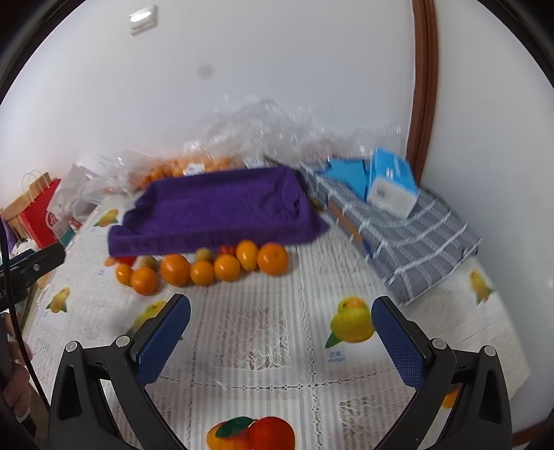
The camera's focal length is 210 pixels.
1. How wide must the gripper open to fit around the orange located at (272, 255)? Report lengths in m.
Best guess: 0.040 m.
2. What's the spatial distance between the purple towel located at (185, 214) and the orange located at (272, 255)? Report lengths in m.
Roughly 0.216 m in a straight line.
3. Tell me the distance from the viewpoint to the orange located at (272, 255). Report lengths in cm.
Estimated at 26.9 cm.
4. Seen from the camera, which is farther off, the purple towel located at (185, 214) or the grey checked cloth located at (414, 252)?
the purple towel
